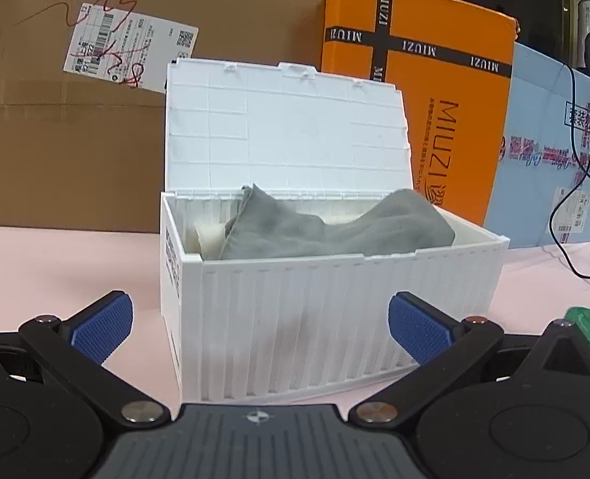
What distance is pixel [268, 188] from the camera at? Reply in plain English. The camera is separated from pixel [268, 188] by 285 millimeters.
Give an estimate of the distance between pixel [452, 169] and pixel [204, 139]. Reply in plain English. In the real scene, pixel [452, 169] and pixel [204, 139] are separated by 262 millimeters, point to point.
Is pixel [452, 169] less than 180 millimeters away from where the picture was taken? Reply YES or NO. NO
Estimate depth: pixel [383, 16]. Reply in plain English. The camera depth at pixel [383, 16] is 327 millimeters.
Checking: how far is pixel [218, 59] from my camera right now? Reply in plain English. The camera is separated from pixel [218, 59] by 372 millimeters.
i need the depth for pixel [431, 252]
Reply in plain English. Pixel [431, 252] lies at roughly 219 millimeters from the camera.
